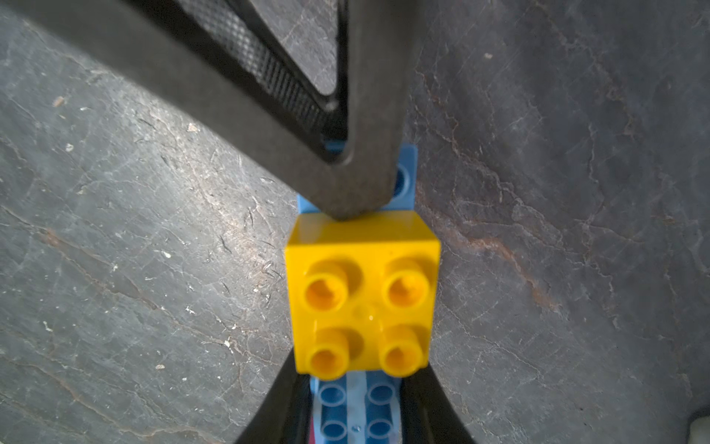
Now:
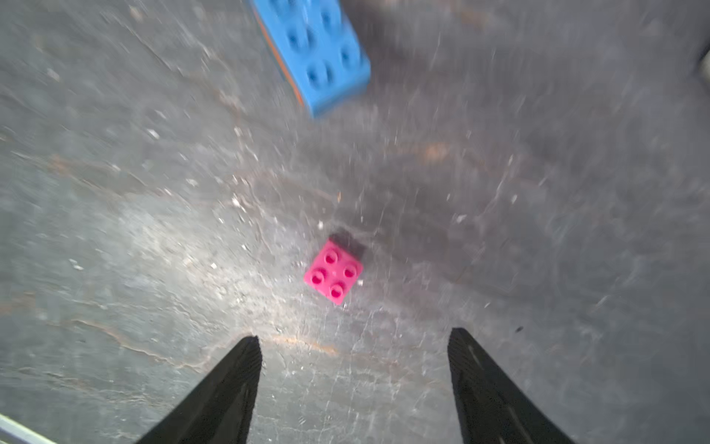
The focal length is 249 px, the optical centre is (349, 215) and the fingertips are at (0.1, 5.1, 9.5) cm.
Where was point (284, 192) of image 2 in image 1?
[276, 355]
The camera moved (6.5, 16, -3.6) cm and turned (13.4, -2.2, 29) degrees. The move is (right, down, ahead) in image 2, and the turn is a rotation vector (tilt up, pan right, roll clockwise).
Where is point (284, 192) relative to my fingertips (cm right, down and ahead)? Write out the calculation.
Match in image 1: (276, 355)
Lens distortion: small
Without the rotation = (276, 355) rotated by (-13.4, 2.2, -29) degrees = (380, 463)
Shift in y = 463 - 192 = 271 px
Pixels from centre = 463 - 215 = 248 px
Depth = (focal length * move down - pixels from centre * move ahead) / shift = (249 * 16 - 248 * (-3.6)) / 271 = (3984 - (-892.8)) / 271 = 4876.8 / 271 = 18.0 cm
Right of the camera ≈ -4.7 cm
Down from the camera ≈ -1.5 cm
From the fingertips = (right, down, depth) - fingertips = (-4.7, -1.5, 18.0) - (0.1, 5.1, 9.5) = (-4.8, -6.6, 8.5) cm
Would the fingertips close on that exact spot? no
